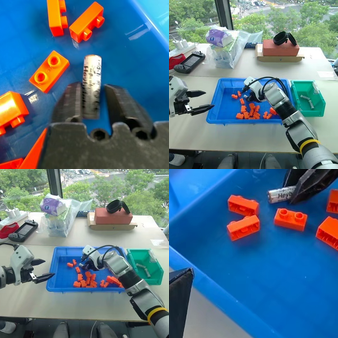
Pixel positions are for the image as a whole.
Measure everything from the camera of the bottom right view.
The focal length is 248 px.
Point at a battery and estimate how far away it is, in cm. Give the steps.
Location: (280, 194)
Edge pixels: (268, 197), (293, 192)
Apparent span = √((293 − 268)² + (197 − 192)²) = 25 px
Physical span ≈ 2.6 cm
Distance from the camera = focal length × physical span / apparent span = 248 × 2.6 / 25 = 25.8 cm
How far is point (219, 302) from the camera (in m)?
0.137
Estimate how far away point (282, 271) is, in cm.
21.5
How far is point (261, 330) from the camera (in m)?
0.131
